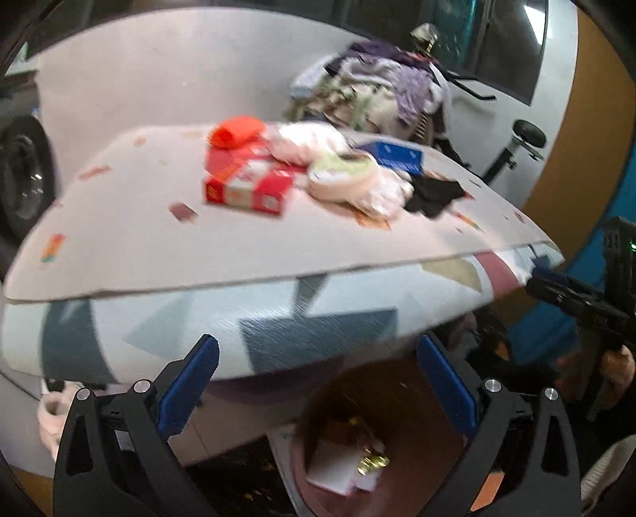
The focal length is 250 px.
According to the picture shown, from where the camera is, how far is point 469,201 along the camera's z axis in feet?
1.301

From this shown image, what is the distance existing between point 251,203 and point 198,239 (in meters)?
0.066

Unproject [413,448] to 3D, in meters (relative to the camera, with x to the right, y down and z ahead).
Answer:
(0.181, 0.340, 0.331)

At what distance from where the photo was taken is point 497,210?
0.414 metres

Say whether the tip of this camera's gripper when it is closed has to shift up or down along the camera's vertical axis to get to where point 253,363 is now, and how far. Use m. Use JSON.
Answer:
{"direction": "down", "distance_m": 0.028}

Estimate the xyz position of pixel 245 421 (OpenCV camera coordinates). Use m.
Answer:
(-0.168, 0.371, 0.476)

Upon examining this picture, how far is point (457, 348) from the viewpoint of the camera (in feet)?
2.150

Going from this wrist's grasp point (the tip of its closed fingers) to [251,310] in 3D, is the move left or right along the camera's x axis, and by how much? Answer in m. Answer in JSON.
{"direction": "left", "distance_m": 0.043}

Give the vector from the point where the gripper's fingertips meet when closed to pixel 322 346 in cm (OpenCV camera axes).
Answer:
(0.5, 2.0, 2.7)

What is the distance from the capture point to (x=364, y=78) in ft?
2.560

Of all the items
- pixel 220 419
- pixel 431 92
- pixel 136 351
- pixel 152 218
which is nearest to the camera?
pixel 136 351

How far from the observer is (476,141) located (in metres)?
1.162

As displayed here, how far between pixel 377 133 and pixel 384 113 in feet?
0.293

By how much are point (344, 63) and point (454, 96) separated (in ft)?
3.060

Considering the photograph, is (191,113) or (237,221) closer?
(237,221)

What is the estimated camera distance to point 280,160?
32.5 centimetres

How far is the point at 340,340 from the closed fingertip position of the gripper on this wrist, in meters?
0.040

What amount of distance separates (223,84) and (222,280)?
114.9 cm

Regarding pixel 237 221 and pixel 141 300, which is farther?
pixel 237 221

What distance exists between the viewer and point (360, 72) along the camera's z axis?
784 mm

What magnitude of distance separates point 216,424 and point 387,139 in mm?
879

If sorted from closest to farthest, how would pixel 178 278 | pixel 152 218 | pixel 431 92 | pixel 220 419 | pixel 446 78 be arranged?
pixel 178 278, pixel 152 218, pixel 220 419, pixel 431 92, pixel 446 78

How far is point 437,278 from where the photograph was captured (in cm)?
21.9

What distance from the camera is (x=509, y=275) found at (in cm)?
25.9

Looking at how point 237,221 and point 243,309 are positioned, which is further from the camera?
point 237,221

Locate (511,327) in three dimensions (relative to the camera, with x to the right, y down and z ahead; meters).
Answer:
(0.856, 0.278, 0.794)

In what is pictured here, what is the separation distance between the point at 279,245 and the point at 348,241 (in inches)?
2.59
